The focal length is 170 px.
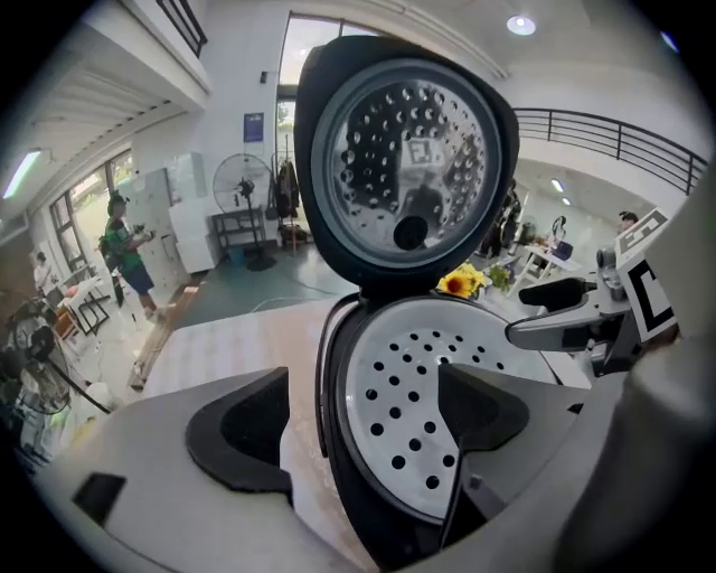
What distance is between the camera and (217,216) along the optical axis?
1.872 m

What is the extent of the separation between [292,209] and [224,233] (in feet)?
3.841

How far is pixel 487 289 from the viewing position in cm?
49.9

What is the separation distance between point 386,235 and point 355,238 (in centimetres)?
3.7

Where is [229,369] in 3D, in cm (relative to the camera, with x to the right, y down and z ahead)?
(-29.0, 18.1, 28.9)

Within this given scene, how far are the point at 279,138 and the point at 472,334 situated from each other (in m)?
3.274

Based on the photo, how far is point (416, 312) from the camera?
20.5 centimetres

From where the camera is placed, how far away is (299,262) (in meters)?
2.250

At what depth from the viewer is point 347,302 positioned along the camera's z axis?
0.787 feet

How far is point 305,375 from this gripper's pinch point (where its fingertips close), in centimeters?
25.2

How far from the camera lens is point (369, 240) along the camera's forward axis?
0.182 meters

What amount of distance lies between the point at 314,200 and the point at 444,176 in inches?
5.67

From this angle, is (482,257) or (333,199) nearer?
(333,199)

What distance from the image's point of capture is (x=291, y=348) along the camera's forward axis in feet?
1.127

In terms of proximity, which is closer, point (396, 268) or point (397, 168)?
point (397, 168)

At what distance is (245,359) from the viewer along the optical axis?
0.311 metres

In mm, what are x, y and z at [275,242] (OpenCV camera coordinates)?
(-1492, -742, 2634)

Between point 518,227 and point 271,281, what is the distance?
7.133 metres

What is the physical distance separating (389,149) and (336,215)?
0.264 feet

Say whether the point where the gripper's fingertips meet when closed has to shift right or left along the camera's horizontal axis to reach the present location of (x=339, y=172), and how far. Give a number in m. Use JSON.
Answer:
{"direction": "left", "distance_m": 0.030}

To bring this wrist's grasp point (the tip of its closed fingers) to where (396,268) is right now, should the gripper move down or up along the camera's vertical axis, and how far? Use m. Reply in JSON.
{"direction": "up", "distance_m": 0.076}

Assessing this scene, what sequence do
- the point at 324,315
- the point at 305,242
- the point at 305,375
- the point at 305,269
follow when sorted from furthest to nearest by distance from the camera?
the point at 305,242 > the point at 305,269 > the point at 324,315 > the point at 305,375

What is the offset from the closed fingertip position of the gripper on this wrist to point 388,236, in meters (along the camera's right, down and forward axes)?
(0.020, -0.110, 0.078)

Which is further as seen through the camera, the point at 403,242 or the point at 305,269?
the point at 305,269

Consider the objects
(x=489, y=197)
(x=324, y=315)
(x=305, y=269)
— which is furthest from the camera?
(x=305, y=269)

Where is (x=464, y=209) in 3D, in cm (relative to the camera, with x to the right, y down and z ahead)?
(13.2, -10.0, 19.3)

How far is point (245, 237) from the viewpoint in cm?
232.0
